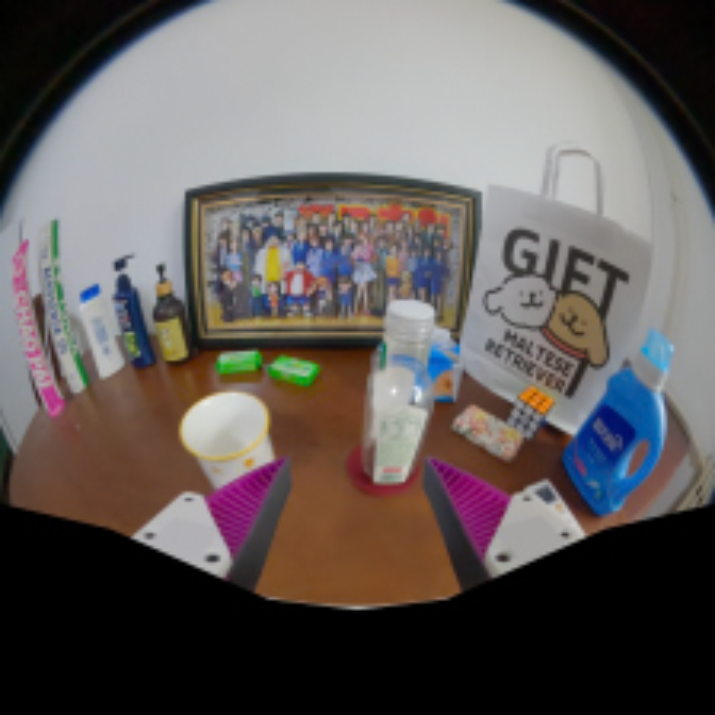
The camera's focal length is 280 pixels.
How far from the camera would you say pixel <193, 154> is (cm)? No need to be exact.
about 40 cm

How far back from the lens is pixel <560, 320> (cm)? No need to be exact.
about 33 cm

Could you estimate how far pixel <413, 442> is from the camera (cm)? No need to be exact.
about 25 cm

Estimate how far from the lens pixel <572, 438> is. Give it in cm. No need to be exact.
about 29 cm

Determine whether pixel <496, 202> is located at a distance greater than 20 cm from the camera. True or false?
true

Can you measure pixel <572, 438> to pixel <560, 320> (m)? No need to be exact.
about 0.17 m

